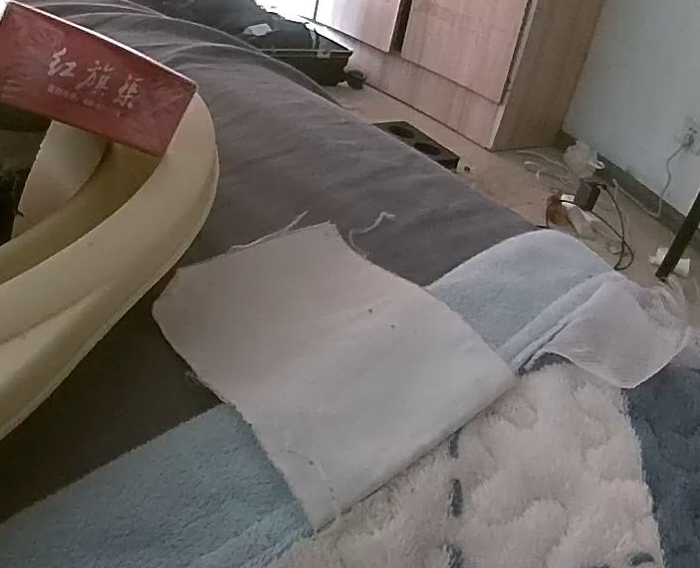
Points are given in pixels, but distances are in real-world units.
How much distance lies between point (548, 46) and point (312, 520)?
174.1cm

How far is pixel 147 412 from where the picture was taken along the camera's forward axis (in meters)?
0.126

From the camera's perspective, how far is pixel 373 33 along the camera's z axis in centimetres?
176.9

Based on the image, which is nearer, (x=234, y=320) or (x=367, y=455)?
(x=367, y=455)

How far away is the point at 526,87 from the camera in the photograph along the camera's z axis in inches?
63.76

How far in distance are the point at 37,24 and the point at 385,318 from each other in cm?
10.9

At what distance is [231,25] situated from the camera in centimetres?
160.3

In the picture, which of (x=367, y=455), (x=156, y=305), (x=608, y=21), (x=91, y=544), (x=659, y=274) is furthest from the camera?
(x=608, y=21)

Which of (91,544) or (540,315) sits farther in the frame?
(540,315)

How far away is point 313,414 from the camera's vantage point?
13.3 centimetres

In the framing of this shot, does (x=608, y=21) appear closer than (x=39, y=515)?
No

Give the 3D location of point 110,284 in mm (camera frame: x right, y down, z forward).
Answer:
(-46, -1, 112)

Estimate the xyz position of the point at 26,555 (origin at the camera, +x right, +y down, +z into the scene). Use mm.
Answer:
(-58, 49, 93)

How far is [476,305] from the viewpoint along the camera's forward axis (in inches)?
6.93

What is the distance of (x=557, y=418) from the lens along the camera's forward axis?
0.149m

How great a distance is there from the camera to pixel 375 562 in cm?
10.9

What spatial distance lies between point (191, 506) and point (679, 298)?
1.513m

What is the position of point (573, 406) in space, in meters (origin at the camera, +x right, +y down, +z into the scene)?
(0.060, 0.029, 0.154)

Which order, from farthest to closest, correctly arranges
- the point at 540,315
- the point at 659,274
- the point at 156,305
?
the point at 659,274, the point at 540,315, the point at 156,305

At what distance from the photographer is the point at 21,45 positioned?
0.344 feet

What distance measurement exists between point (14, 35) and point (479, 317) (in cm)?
13.5

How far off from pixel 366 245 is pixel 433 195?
2.12 inches

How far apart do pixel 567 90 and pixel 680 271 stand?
0.646 metres
